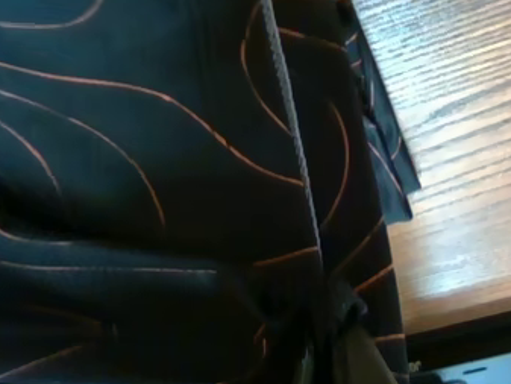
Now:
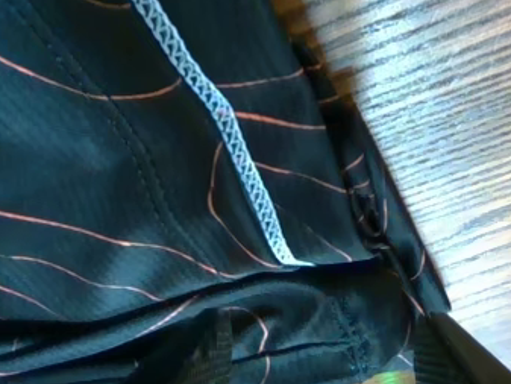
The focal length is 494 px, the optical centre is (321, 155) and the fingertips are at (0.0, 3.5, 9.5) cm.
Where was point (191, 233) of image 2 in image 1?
[216, 78]
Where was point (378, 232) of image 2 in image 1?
[367, 106]
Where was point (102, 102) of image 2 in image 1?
out of view
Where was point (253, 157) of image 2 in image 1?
[279, 24]
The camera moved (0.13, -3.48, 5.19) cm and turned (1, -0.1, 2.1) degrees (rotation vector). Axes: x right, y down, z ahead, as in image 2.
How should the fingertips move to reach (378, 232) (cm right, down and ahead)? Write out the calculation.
In image 1: (367, 106)
Lens distortion: small
Without the rotation = (367, 106) rotated by (-1, 0.1, -2.1) degrees = (366, 113)
Shift in y = 113 - 232 = -119 px
Pixels from centre = 113 - 155 = -42 px
Depth = (focal length · move down - pixels from centre · move ahead) / shift = (494 · (-3.48) - (-42) · 5.19) / (-119) = (-1719.12 - (-217.98)) / (-119) = -1501.14 / (-119) = 12.6 cm
Right of the camera = (x - centre x) · depth / focal length = (378 - 321) · 12.6 / 494 = 1.5 cm
Down from the camera = (y - centre y) · depth / focal length = (232 - 155) · 12.6 / 494 = 2.0 cm
Offset = (right, down, depth) - fingertips = (1.5, 2.0, 12.6) - (0.0, 3.5, 9.5) = (1.5, -1.5, 3.1) cm
If I closed now, would that point be between the fingertips? no
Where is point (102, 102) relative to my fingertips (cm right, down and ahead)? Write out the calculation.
In image 1: out of view, so can't triangulate
Estimated depth ≈ 9.0 cm
Right of the camera = (x - centre x) · depth / focal length = (102 - 321) · 9.0 / 494 = -4.0 cm
Down from the camera = (y - centre y) · depth / focal length = (102 - 155) · 9.0 / 494 = -1.0 cm
Offset = (right, down, depth) - fingertips = (-4.0, -1.0, 9.0) - (0.0, 3.5, 9.5) = (-4.0, -4.5, -0.5) cm
If I closed now, would that point be between the fingertips? no
